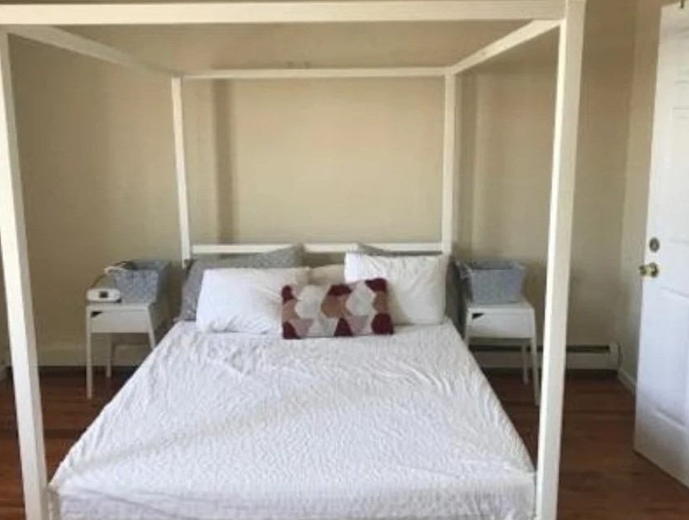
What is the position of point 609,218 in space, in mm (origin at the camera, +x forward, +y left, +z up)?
(3946, -1490, 232)

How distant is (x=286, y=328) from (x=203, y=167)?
47.7 inches

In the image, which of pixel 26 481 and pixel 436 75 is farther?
pixel 436 75

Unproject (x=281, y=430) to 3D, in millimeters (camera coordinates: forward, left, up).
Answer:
(2264, 204, -553)

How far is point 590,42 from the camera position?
3791 mm

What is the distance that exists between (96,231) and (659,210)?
9.71ft

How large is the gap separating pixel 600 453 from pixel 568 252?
1.67 metres

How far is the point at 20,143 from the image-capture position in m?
3.96

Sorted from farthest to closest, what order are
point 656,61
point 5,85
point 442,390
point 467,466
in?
point 656,61 → point 442,390 → point 467,466 → point 5,85

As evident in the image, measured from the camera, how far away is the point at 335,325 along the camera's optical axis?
3277 mm

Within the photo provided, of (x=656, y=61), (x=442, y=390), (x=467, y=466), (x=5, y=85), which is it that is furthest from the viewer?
(x=656, y=61)

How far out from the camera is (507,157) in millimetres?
3926

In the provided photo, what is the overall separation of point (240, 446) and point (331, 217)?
2.02 metres

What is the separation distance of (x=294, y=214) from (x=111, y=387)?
1.41m

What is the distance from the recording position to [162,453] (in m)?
2.12

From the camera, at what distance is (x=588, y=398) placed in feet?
12.2

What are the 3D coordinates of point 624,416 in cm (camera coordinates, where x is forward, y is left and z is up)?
(348, -139, -78)

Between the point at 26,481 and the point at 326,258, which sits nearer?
the point at 26,481

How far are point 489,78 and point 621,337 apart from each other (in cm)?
164

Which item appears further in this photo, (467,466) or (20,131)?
(20,131)

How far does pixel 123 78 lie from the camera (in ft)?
12.7

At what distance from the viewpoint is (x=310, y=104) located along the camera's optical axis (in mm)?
3888

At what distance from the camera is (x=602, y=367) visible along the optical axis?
13.2ft
